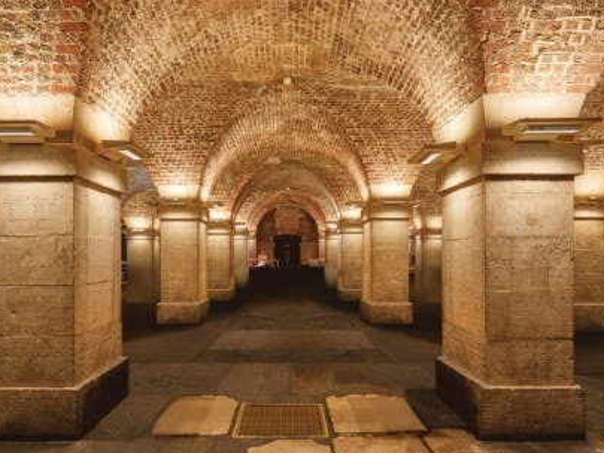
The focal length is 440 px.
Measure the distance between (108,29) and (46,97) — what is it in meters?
0.97

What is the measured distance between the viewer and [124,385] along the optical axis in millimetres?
5311

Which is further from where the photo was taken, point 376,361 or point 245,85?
point 245,85

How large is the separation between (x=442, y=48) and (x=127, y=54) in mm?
3612

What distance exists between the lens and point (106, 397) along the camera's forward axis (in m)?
4.79

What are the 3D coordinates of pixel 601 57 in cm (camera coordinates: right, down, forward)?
(291, -163, 461)

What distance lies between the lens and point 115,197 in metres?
5.50

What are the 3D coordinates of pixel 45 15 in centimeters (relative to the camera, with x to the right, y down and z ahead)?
(-243, -197, 416)

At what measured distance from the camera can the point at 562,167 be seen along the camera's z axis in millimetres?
4660

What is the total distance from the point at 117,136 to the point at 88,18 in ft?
5.23

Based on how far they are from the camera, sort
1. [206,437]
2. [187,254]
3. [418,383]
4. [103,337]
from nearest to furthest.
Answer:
[206,437]
[103,337]
[418,383]
[187,254]

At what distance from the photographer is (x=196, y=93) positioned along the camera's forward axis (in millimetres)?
9114

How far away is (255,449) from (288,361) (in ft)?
11.3

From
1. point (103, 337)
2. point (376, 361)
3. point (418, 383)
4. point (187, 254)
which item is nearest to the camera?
point (103, 337)

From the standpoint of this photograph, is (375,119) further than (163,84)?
Yes

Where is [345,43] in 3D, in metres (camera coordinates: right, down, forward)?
(0.62, -2.69, 6.79)

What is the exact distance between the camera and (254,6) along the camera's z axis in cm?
611

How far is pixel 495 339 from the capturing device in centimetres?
451

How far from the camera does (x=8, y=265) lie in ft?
14.1

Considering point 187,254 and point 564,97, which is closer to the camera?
point 564,97

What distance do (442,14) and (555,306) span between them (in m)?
3.25

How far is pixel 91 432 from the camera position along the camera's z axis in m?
4.28

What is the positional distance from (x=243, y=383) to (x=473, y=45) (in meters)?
4.97
